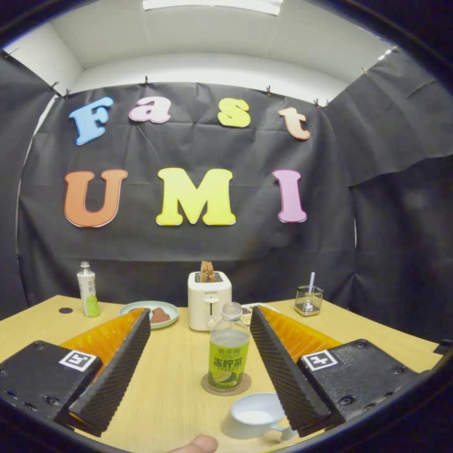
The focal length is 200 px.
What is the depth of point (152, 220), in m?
0.795
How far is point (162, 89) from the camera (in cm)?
86.6
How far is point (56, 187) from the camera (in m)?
0.728
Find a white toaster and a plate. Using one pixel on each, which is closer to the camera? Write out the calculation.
White toaster: pixel (210, 293), depth ≈ 49.3 cm
Plate: pixel (173, 310), depth ≈ 61.4 cm
Depths: 49.3 < 61.4
Closer to the camera: white toaster
